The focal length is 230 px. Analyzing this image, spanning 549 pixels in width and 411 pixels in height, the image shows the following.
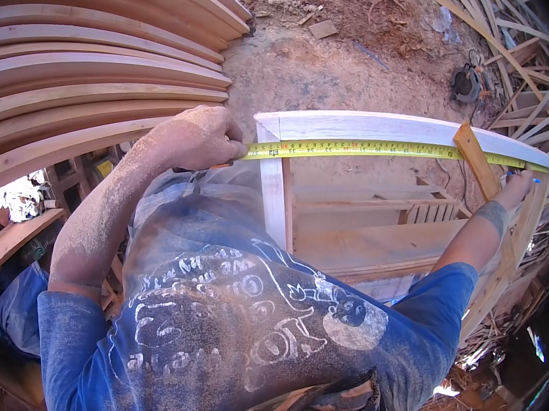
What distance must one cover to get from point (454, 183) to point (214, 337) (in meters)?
1.786

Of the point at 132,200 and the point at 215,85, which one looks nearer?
the point at 132,200

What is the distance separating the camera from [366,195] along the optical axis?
134.2 cm

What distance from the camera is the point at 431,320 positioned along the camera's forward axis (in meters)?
0.193

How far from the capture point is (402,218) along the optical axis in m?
0.932

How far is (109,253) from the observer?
0.204 metres

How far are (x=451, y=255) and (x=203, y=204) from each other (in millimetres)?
419

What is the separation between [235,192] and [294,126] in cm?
26.2

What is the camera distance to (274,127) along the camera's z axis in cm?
28.4

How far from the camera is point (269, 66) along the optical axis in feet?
3.282

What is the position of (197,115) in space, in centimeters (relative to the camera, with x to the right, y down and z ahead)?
(-8.0, -9.6, 21.2)

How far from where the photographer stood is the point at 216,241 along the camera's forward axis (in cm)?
28.0

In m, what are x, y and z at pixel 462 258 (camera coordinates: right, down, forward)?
(0.294, 0.079, 0.249)

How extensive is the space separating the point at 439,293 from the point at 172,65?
93.7cm

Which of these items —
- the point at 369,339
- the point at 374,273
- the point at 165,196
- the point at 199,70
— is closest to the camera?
the point at 369,339

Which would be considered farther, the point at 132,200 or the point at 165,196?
the point at 165,196

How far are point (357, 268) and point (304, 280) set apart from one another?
1.369ft

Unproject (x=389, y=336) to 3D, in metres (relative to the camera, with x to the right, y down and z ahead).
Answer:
(0.119, 0.130, 0.176)

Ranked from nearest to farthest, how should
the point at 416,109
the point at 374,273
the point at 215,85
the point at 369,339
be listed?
the point at 369,339
the point at 374,273
the point at 215,85
the point at 416,109

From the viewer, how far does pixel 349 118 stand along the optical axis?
0.906 ft

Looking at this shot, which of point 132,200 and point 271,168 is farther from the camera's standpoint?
point 271,168

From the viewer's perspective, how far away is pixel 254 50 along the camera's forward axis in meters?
0.972

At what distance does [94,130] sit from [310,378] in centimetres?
70.1
